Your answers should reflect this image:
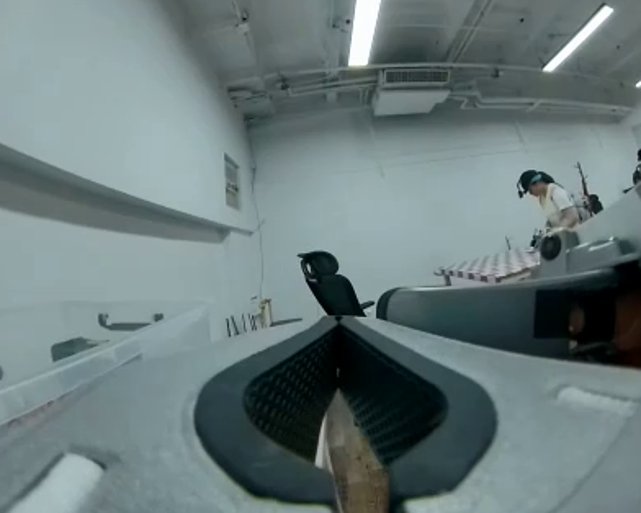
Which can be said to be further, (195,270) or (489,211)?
(489,211)

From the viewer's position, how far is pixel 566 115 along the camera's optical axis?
9.515 feet

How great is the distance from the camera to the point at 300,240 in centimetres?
321.3

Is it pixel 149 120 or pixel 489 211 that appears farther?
pixel 489 211

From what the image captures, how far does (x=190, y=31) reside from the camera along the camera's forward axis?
4.662 feet

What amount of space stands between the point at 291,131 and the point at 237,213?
4.821 ft

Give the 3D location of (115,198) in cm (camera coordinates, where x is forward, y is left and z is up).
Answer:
(107.4, 107.2, 24.1)

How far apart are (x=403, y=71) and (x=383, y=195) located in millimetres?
1623

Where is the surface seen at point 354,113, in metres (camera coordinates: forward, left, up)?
(3.098, -0.463, 2.030)

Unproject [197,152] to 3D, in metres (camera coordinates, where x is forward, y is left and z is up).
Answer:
(1.759, 1.008, 0.784)

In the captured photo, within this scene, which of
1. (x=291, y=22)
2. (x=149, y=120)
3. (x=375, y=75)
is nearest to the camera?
(x=149, y=120)

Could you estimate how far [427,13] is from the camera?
1704 millimetres

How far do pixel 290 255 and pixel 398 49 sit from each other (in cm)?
304.0

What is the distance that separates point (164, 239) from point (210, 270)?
0.652 m

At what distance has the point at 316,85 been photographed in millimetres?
2569

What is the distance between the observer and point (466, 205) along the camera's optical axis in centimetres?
308.3

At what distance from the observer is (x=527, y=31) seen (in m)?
1.852

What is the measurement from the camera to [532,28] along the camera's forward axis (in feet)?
5.805

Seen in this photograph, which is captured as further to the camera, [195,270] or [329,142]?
[329,142]

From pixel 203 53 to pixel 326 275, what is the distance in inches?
91.15

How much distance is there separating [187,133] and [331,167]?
77.61 inches

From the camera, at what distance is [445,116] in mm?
3037

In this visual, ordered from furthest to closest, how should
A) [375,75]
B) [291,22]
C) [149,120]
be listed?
[375,75] → [291,22] → [149,120]
